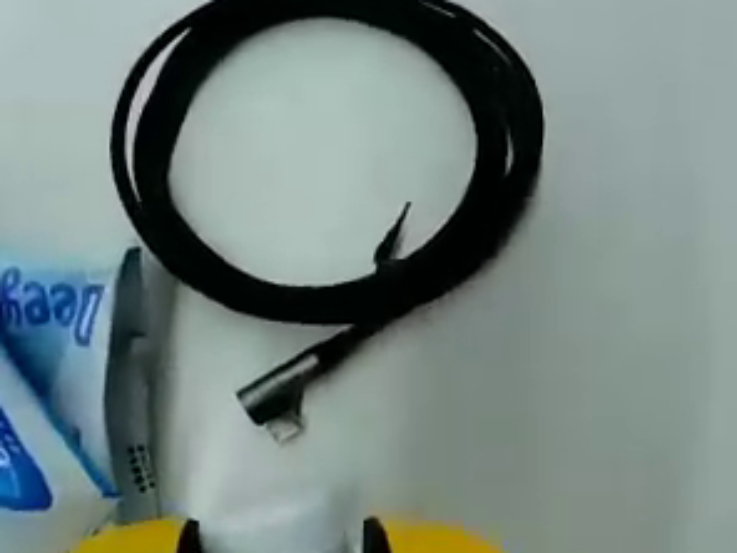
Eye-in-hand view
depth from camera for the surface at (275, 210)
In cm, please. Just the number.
16.0
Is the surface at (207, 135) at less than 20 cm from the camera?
yes
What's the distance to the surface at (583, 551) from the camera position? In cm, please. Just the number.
13.5
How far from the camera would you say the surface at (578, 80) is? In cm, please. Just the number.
17.8
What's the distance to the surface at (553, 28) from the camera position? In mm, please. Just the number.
184
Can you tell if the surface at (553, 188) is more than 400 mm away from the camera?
no
